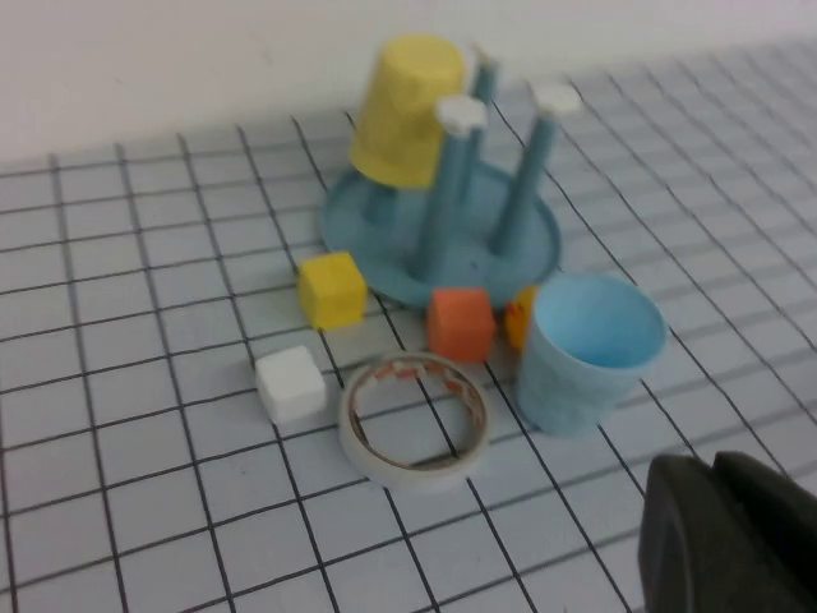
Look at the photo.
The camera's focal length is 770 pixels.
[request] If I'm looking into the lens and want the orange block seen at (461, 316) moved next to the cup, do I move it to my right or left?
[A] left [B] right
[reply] A
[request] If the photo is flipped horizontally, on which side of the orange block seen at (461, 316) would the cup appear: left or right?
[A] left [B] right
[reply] A
